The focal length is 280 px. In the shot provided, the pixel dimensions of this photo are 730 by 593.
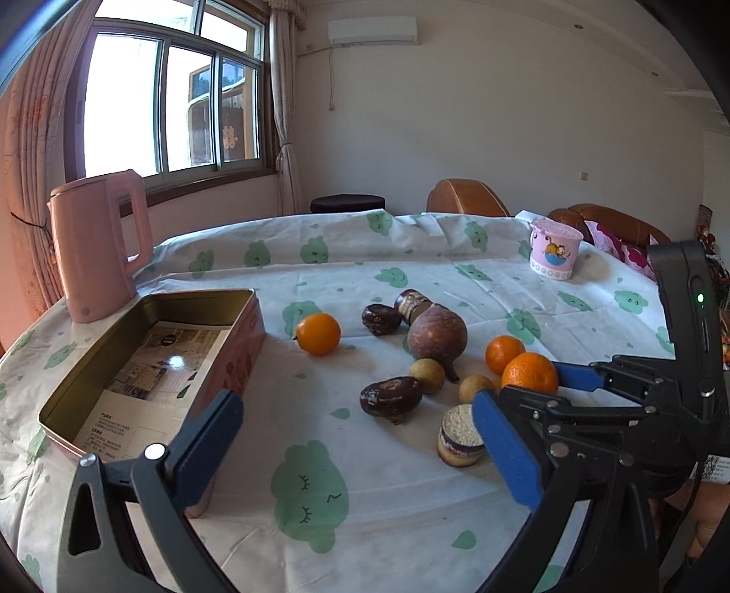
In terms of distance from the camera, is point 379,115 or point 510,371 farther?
point 379,115

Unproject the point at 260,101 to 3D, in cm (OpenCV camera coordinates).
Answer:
(-79.9, -174.9, 171.8)

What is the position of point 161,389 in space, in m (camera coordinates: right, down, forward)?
(-0.171, 0.067, 0.193)

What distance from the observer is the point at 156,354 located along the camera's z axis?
233mm

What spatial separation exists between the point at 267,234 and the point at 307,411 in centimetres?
33.1

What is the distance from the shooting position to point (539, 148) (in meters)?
1.865

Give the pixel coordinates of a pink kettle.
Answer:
(98, 247)

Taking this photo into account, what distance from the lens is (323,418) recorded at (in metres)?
0.182

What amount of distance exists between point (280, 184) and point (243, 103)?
82.4 cm

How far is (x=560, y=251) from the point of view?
0.363 metres

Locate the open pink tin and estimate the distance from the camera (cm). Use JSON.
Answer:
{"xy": [242, 347], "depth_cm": 20.7}

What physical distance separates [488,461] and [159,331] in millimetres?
338

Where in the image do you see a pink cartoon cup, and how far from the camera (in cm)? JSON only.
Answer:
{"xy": [555, 249], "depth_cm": 36.7}

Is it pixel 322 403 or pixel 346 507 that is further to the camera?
pixel 322 403

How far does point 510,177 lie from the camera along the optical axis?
6.879 feet

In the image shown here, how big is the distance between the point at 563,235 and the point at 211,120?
2005 mm

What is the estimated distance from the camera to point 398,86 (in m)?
1.856

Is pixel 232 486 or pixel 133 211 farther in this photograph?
pixel 133 211

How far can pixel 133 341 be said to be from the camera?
230 mm

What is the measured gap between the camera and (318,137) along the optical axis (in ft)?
7.224
